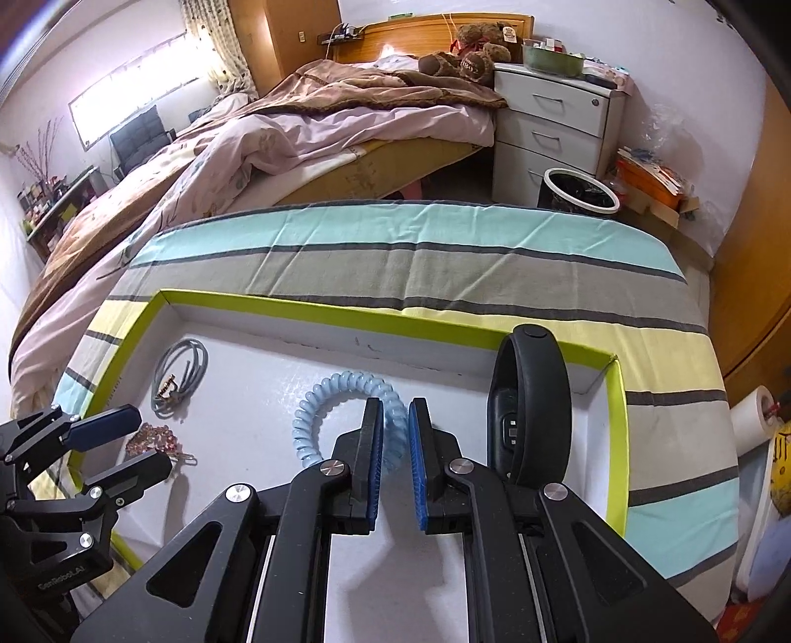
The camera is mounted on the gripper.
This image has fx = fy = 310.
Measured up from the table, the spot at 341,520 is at 5.8 centimetres.
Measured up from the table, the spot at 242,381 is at 0.0 centimetres.
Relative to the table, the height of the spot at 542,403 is 5.4 centimetres.
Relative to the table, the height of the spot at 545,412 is 5.3 centimetres.
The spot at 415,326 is 2.8 centimetres above the table.
